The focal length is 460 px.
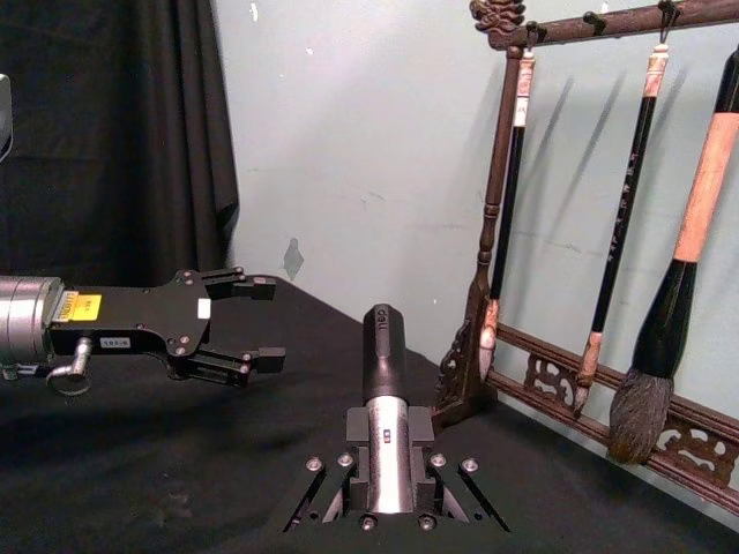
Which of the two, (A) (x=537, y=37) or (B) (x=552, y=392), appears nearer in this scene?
(A) (x=537, y=37)

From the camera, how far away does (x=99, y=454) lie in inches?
14.34

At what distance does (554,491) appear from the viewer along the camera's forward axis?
13.76 inches

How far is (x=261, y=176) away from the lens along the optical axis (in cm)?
83.9

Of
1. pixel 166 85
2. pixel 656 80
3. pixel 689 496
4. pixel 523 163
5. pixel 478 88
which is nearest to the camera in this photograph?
pixel 656 80

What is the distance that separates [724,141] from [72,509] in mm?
463

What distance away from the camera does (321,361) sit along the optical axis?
0.530 meters

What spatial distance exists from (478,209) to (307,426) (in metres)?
0.270

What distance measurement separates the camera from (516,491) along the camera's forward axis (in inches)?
13.69

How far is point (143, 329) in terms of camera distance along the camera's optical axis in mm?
296

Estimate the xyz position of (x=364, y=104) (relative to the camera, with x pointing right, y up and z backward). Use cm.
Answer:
(-0.3, 22.1, -58.0)

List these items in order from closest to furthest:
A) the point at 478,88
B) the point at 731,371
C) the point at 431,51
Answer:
the point at 731,371 < the point at 478,88 < the point at 431,51

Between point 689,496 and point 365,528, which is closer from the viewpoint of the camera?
point 365,528

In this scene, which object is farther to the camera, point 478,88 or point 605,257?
point 478,88

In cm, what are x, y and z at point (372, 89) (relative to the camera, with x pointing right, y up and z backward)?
(0.7, 23.4, -56.4)

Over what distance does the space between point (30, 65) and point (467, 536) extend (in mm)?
929

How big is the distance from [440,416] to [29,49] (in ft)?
2.746

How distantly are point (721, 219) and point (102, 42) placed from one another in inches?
35.77

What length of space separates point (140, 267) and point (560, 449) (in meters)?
0.850

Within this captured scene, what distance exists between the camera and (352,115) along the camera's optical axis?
603 millimetres

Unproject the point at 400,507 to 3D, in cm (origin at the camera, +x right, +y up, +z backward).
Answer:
(1.0, -7.1, -14.0)

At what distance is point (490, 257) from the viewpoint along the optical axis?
38.0 cm

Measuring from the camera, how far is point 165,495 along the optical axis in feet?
1.072
